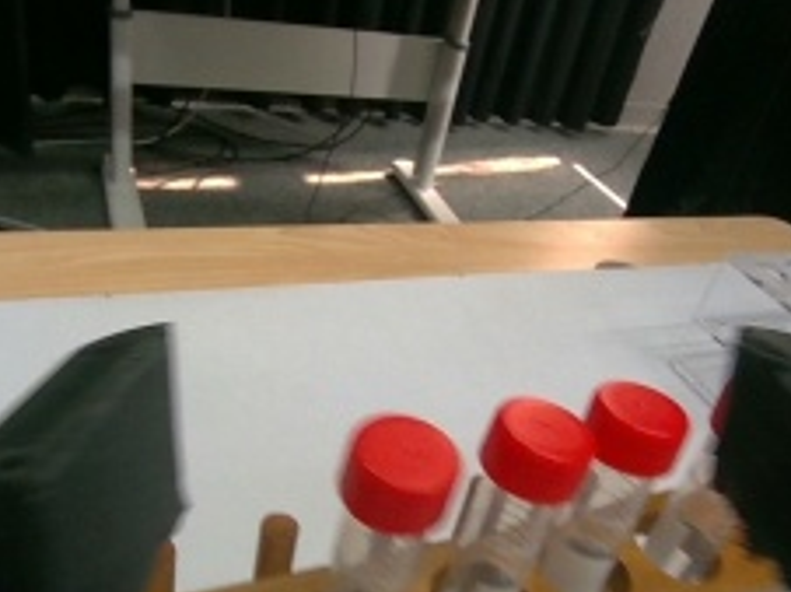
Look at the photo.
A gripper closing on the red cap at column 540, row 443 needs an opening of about 0.019 meters.
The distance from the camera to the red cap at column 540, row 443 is 0.141 meters.
